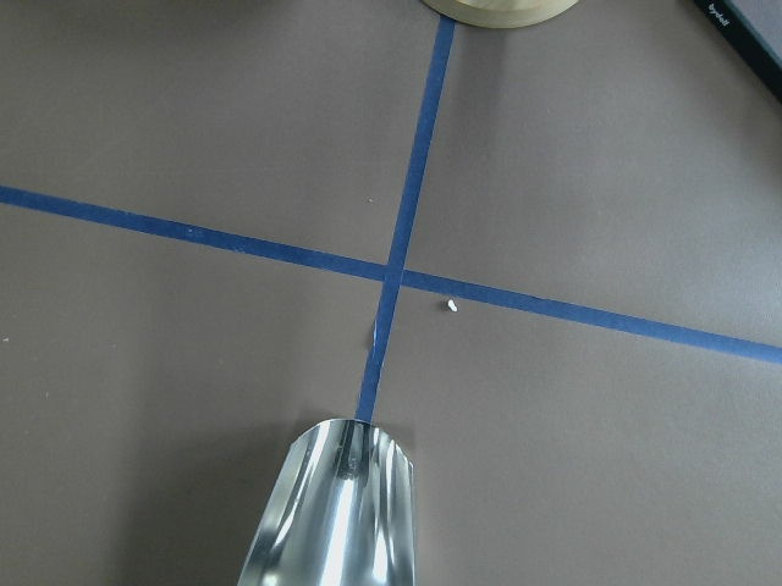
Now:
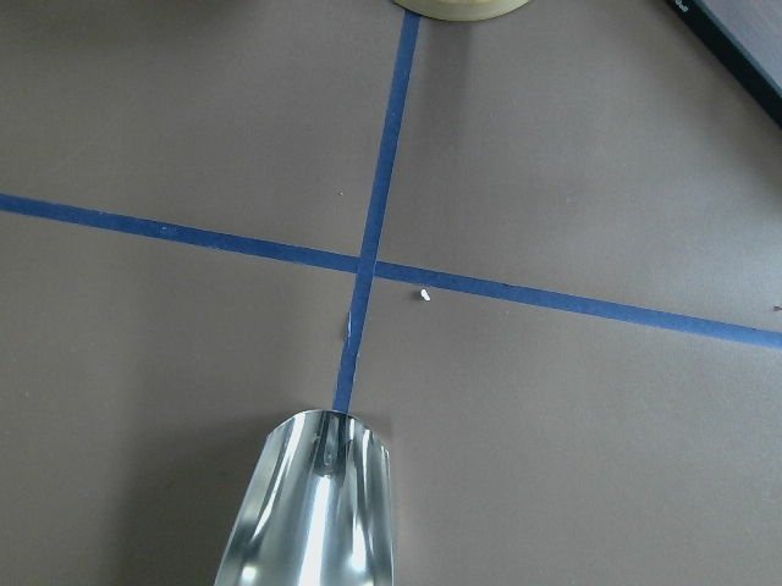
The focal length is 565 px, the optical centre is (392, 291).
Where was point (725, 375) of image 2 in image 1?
[752, 395]
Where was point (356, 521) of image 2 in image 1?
[377, 531]
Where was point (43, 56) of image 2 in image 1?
[72, 52]
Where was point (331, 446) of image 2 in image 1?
[355, 454]
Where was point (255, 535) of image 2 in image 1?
[276, 544]
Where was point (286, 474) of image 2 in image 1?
[309, 482]
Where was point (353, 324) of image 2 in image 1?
[379, 333]
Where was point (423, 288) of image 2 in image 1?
[450, 299]
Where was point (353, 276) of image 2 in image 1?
[380, 284]
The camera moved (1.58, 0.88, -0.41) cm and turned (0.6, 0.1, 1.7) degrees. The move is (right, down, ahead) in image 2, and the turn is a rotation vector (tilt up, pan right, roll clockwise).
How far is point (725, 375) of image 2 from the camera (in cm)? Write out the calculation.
Match in image 1: (752, 395)
Lens distortion: small
With the camera's turn undone = (752, 395) rotated by (-0.6, -0.1, -1.7) degrees = (754, 390)
Disparity in x = 754 - 725 = 29 px
Pixels from centre = 754 - 392 = 362 px
Depth = (focal length * move right - pixels from centre * move ahead) / disparity = (565 * 1.58 - 362 * (-0.41)) / 29 = (892.7 - (-148.42)) / 29 = 1041.12 / 29 = 35.9 cm
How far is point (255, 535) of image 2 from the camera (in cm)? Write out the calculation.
Match in image 1: (276, 544)
Lens distortion: small
With the camera's turn undone = (276, 544) rotated by (-0.6, -0.1, -1.7) degrees = (282, 555)
Disparity in x = 282 - 255 = 27 px
Pixels from centre = 282 - 392 = -110 px
Depth = (focal length * move right - pixels from centre * move ahead) / disparity = (565 * 1.58 - (-110) * (-0.41)) / 27 = (892.7 - 45.1) / 27 = 847.6 / 27 = 31.4 cm
